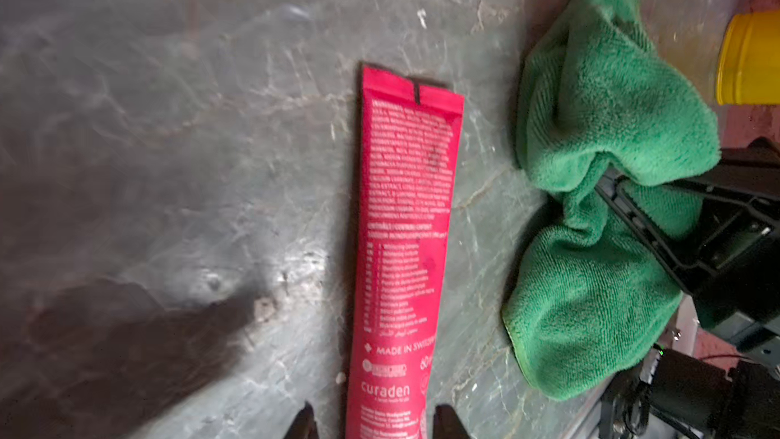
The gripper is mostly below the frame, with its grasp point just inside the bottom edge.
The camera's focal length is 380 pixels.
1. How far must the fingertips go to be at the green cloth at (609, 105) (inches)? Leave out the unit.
5.5
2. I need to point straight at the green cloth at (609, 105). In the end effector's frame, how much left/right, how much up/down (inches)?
3.6 right, 2.2 up
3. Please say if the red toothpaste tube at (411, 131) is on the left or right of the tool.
right
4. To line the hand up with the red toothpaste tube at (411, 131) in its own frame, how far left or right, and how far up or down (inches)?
0.4 right, 2.1 up
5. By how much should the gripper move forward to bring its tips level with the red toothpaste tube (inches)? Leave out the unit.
2.3
